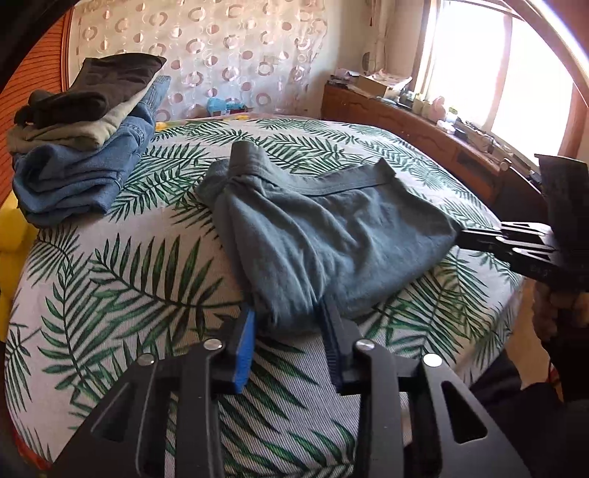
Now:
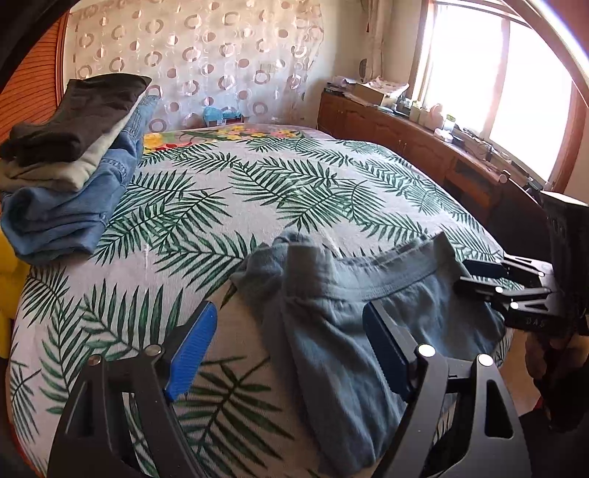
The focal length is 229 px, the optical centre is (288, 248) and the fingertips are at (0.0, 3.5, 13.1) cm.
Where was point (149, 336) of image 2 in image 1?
[164, 281]
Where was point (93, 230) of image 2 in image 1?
[109, 189]
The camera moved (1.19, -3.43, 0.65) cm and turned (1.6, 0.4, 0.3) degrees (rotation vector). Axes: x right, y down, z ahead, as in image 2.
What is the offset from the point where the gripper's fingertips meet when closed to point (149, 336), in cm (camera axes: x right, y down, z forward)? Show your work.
Same point in image 1: (164, 281)
Lens distortion: too large to triangulate
Estimated depth ~ 12.8 cm
Right of the camera ~ -9.6 cm
Down from the camera ~ 6.1 cm
From the fingertips = (right, down, depth) - fingertips = (-9.6, 6.1, 12.8) - (0.0, 3.5, 13.1) = (-9.6, 2.6, -0.3) cm
Is that point where the fingertips would close? no
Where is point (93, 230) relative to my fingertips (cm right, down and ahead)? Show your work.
Same point in image 1: (109, 189)
Lens distortion: too large to triangulate
Estimated depth ~ 15.6 cm
Right of the camera ~ -18.4 cm
Down from the camera ~ -1.7 cm
From the fingertips = (right, down, depth) - fingertips = (-18.4, -1.7, 15.6) - (0.0, 3.5, 13.1) = (-18.4, -5.2, 2.5) cm
Is that point where the fingertips would close? no
